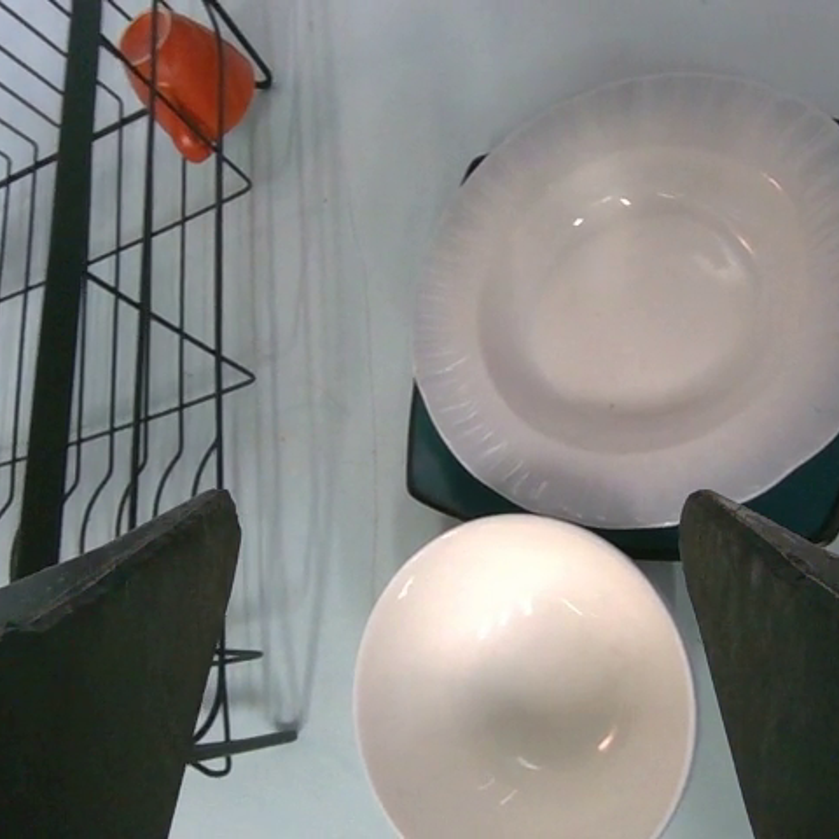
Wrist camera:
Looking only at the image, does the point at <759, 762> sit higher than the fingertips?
no
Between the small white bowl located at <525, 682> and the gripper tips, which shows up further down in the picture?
the small white bowl located at <525, 682>
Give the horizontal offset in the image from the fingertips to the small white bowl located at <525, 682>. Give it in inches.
1.1 inches to the right
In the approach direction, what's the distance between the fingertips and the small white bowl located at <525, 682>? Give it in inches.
around 1.1 inches
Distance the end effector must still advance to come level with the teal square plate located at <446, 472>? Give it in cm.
around 10.1 centimetres
